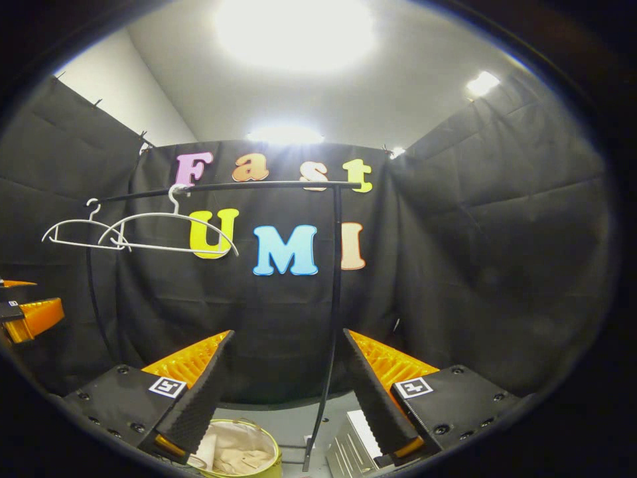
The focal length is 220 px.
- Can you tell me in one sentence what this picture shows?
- A fisheye view past a gripper's two black and orange fingers shows a dark rack with white hangers, in front of black curtains decorated with colourful letters.
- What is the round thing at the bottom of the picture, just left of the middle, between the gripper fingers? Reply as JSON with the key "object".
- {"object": "a yellowish-rimmed basket or bin with beige cloth-like material inside"}
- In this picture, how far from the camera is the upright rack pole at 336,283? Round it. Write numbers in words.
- Forty-seven centimetres.
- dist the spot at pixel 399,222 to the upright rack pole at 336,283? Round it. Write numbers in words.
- Eighty-seven centimetres.
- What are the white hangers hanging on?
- The dark rack's top bar
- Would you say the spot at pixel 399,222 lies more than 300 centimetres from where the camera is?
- No.
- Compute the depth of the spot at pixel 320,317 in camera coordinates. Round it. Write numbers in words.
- One hundred four centimetres.
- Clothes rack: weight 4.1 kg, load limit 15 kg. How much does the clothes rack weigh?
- 4.1 kg
